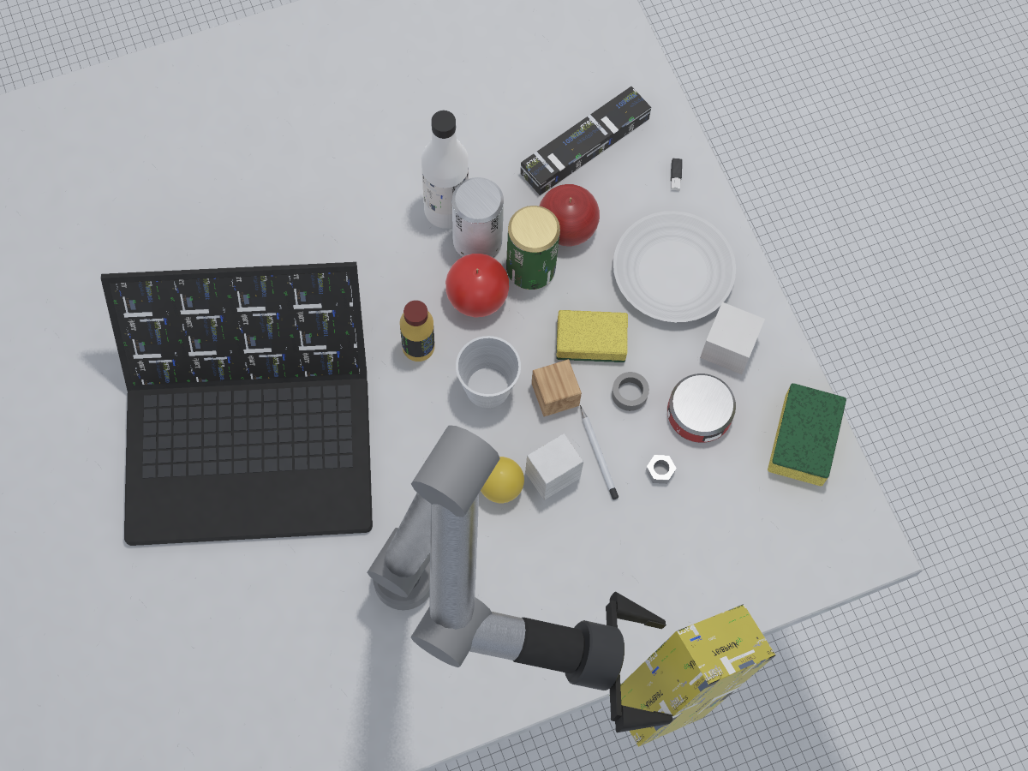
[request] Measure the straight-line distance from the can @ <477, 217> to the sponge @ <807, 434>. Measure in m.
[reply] about 0.50m
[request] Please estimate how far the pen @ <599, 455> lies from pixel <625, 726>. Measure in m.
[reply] about 0.52m
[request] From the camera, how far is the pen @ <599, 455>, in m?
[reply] about 2.04m
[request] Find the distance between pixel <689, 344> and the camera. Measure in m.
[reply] about 2.11m
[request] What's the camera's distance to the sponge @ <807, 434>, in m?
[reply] about 2.03m
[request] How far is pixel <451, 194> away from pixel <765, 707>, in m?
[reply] about 1.10m
